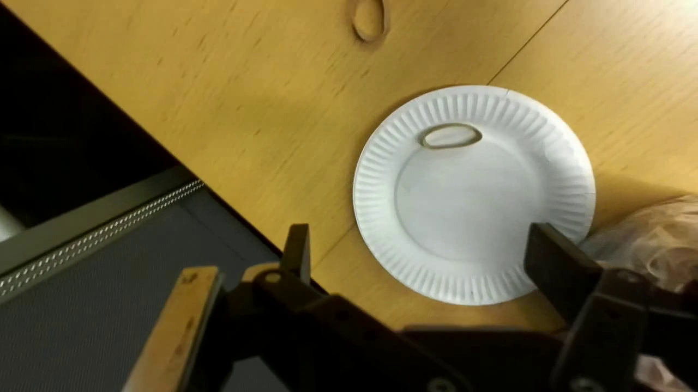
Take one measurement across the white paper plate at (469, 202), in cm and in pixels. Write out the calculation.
True size ≈ 23.3 cm
Opposite edges: (392, 275), (550, 110)
Apparent size = √((550 − 392)² + (275 − 110)²) = 228 px
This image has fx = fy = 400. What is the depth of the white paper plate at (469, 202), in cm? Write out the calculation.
Depth = focal length × true size ÷ apparent size = 400 × 23.3 ÷ 228 = 40.9 cm
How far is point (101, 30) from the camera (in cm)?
48.7
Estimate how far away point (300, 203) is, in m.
0.48
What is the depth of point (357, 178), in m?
0.43
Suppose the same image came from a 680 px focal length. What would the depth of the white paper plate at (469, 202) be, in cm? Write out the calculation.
Depth = focal length × true size ÷ apparent size = 680 × 23.3 ÷ 228 = 69.5 cm
